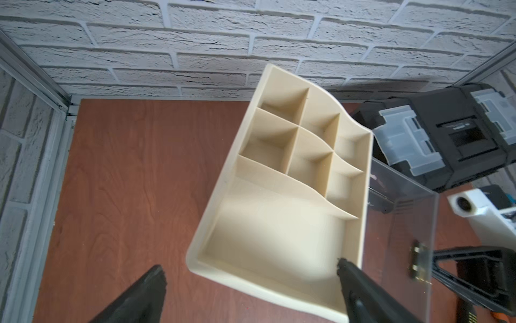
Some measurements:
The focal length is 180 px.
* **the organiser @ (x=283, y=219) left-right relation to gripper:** right
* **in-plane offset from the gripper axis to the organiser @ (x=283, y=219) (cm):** right by 3, down by 5
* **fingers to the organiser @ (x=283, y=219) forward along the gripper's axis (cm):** 9
